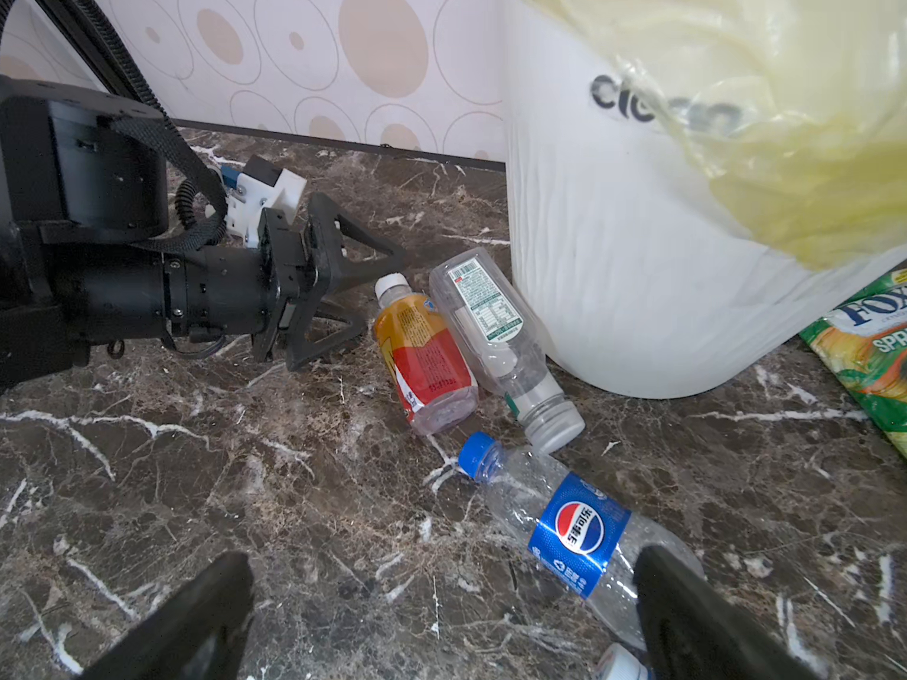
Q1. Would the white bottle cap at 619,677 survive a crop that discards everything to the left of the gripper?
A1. yes

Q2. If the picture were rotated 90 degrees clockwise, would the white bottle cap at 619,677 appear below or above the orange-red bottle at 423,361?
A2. below

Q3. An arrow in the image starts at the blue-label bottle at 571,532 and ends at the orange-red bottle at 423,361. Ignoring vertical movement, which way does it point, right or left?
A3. left

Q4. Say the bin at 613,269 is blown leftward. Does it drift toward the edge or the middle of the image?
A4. the middle

